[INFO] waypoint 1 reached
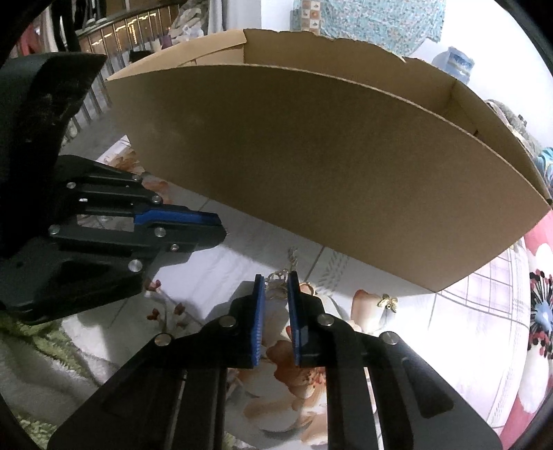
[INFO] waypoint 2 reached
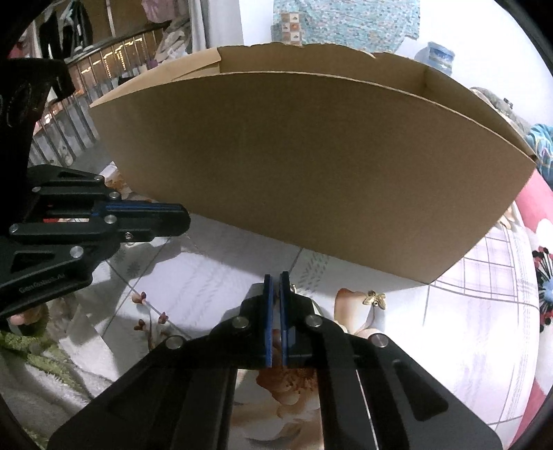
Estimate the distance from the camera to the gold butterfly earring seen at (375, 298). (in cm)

12 cm

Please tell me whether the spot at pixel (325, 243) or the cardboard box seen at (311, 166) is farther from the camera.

the spot at pixel (325, 243)

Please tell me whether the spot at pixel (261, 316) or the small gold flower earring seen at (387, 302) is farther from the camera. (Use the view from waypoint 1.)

the small gold flower earring seen at (387, 302)

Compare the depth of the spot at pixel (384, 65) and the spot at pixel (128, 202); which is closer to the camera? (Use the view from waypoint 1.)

the spot at pixel (128, 202)

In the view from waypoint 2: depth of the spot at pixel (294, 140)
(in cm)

8 cm

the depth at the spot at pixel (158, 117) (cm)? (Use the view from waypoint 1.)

11 cm

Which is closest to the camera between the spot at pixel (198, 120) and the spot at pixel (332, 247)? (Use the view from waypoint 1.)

the spot at pixel (198, 120)

